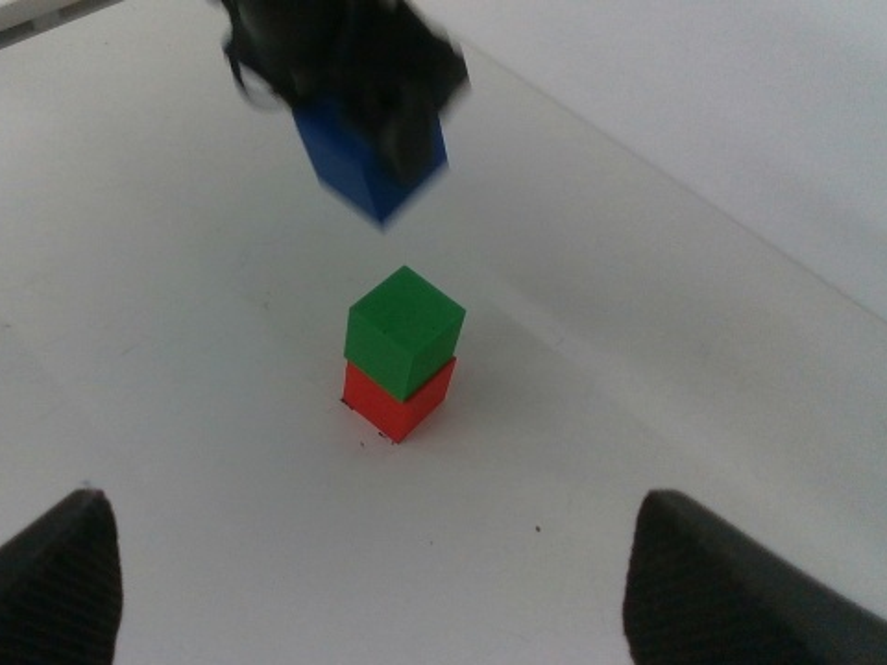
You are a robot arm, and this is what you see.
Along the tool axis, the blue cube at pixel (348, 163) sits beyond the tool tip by 28.7 cm.
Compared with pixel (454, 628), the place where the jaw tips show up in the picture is higher.
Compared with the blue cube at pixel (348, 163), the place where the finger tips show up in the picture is lower.
